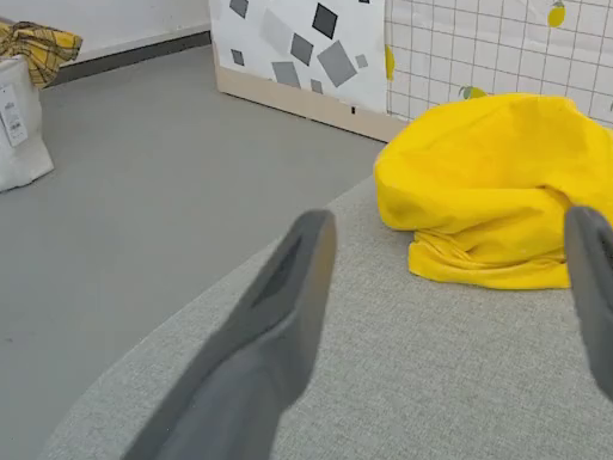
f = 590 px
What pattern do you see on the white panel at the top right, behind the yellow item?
It has a grid of thin dark lines with some yellow fruit-like shapes.
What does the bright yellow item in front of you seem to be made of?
Soft fabric
From the camera's point of view, is the floor located at column 25, row 280 more than 70 centimetres away?
yep
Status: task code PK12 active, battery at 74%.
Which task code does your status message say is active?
The active task code is PK12.
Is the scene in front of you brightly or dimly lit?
The scene is brightly and fairly evenly lit.
